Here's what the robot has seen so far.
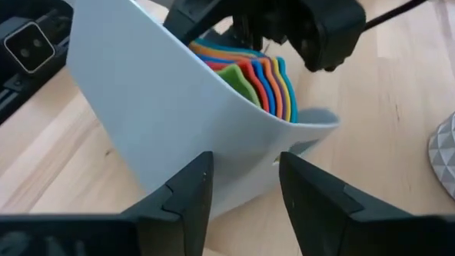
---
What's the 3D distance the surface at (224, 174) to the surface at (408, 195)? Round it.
approx. 19 centimeters
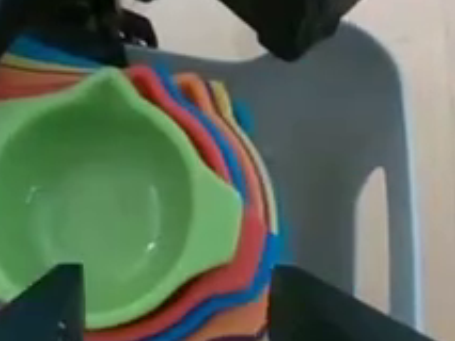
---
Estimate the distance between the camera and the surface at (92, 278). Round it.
approx. 15 centimeters
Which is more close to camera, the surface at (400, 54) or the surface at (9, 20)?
the surface at (9, 20)
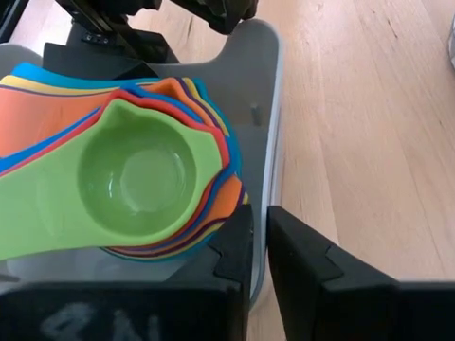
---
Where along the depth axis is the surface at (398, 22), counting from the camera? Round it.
approx. 23 centimeters
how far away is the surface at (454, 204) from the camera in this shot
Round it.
approx. 15 centimeters
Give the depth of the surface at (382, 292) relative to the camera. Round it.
approx. 4 centimeters
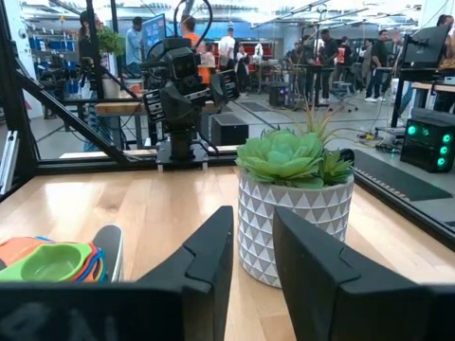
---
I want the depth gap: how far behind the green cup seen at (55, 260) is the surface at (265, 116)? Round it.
approx. 478 centimeters
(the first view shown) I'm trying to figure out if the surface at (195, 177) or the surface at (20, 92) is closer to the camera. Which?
the surface at (195, 177)
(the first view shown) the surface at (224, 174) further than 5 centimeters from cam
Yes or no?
yes
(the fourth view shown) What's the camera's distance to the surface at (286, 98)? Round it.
approx. 561 centimeters
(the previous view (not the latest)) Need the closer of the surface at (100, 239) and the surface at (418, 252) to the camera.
the surface at (100, 239)
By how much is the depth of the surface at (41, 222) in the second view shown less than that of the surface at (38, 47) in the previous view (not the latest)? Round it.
19 centimeters
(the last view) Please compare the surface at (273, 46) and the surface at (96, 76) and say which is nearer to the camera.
the surface at (96, 76)
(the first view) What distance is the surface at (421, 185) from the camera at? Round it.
approx. 23 centimeters
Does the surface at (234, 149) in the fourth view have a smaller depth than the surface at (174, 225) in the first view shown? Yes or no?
no
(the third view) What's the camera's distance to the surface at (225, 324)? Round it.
approx. 4 centimeters
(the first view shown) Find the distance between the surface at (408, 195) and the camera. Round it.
approx. 22 centimeters
